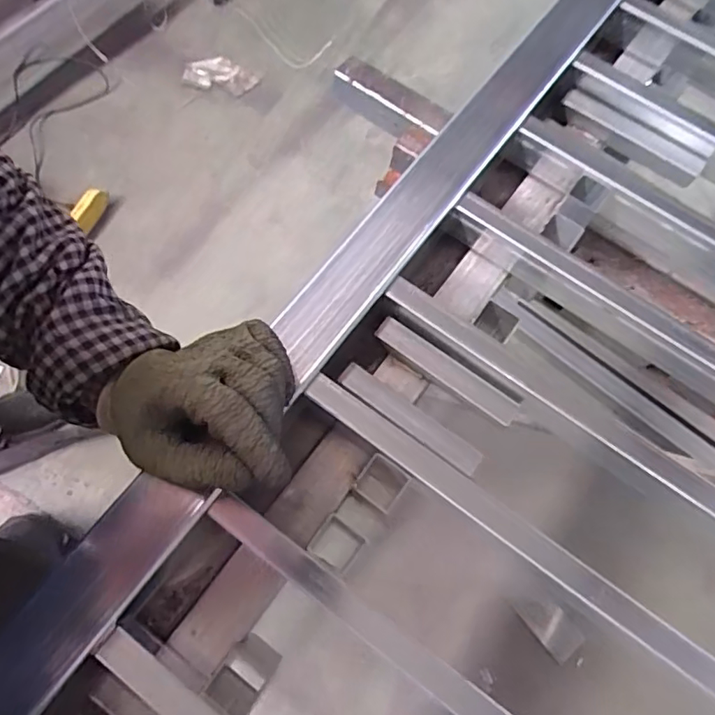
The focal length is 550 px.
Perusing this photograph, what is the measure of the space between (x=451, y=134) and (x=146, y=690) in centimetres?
45.4

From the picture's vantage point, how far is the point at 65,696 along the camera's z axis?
1.157 ft

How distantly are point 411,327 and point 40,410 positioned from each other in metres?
1.156

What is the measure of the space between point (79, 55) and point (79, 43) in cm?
3.5

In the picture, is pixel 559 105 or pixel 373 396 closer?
pixel 373 396

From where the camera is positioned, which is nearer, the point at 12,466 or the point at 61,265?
the point at 61,265

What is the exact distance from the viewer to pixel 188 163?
167.3cm

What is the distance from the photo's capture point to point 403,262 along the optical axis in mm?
422

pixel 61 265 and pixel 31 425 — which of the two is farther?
pixel 31 425

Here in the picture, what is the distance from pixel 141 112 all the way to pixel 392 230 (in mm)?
1513

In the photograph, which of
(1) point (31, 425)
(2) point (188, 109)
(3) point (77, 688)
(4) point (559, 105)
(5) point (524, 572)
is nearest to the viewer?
(3) point (77, 688)

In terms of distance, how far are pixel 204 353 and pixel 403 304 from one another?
157mm

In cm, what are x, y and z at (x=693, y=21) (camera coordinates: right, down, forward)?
(33.9, -33.8, 55.6)

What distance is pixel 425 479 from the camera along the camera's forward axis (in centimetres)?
36.7

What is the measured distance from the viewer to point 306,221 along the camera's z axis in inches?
64.36

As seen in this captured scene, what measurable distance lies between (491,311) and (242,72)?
1609 millimetres

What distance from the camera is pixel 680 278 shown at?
581 mm

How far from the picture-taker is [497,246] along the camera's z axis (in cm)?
46.2

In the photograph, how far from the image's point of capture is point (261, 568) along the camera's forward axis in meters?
0.387

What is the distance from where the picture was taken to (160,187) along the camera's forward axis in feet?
5.565

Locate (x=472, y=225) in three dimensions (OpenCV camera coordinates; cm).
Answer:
(9.5, -10.9, 45.8)

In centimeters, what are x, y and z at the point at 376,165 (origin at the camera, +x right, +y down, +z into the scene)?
(5.1, -52.8, 151.9)

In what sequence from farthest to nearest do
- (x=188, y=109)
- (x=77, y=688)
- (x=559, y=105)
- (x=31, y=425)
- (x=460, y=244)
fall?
1. (x=188, y=109)
2. (x=31, y=425)
3. (x=559, y=105)
4. (x=460, y=244)
5. (x=77, y=688)
